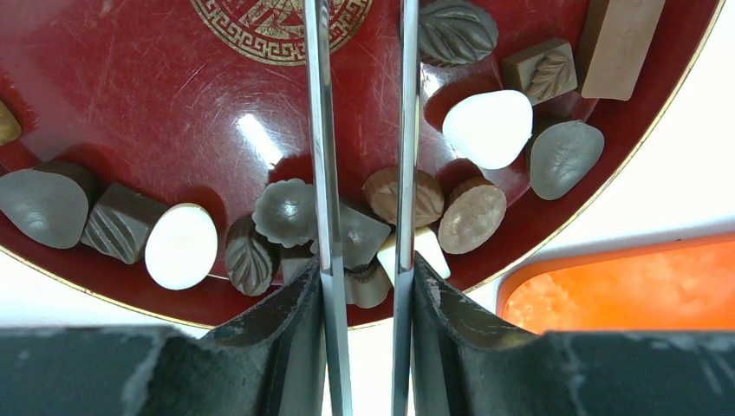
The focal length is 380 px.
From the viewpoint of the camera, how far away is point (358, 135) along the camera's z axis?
0.520 ft

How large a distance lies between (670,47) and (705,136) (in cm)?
6.7

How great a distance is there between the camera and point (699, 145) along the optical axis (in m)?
0.177

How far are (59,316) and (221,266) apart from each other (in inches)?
3.85

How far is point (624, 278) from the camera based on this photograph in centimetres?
20.1

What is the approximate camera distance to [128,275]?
0.534 ft

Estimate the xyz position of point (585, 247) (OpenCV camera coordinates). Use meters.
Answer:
(0.112, 0.020, 0.197)

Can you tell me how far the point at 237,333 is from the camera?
0.230 feet

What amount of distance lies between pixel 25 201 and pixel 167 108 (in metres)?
0.063

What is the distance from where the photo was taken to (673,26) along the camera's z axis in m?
0.135

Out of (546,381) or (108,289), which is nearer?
(546,381)

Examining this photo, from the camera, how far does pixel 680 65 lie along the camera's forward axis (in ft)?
0.441

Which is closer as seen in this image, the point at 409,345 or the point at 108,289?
the point at 409,345

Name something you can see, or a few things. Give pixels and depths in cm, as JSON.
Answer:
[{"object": "plate", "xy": [173, 104], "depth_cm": 14.8}, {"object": "chocolate", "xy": [474, 129], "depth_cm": 14.3}]

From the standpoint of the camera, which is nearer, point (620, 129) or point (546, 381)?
point (546, 381)

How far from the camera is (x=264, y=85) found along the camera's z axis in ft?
0.483

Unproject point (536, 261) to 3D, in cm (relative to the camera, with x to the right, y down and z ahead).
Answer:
(8.7, 2.7, 19.9)

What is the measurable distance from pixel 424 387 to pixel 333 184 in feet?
0.188
